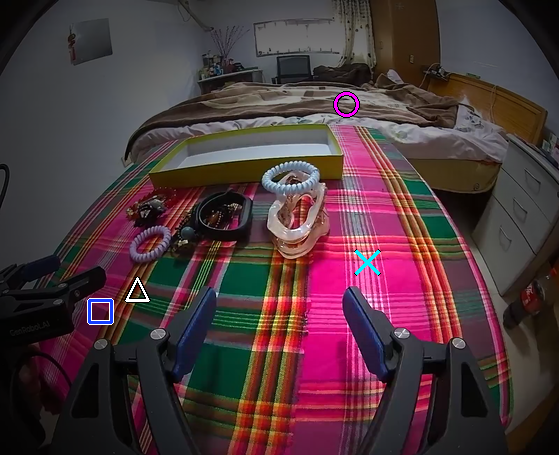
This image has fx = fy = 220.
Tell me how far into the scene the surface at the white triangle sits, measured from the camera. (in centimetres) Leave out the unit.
16.6
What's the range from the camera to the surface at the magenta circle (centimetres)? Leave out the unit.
89.0
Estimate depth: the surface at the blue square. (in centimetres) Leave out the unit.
14.6
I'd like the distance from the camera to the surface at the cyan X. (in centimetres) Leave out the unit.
16.8
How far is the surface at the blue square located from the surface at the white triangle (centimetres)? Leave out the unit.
5.2
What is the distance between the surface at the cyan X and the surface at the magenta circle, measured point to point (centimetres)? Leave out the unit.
102.2
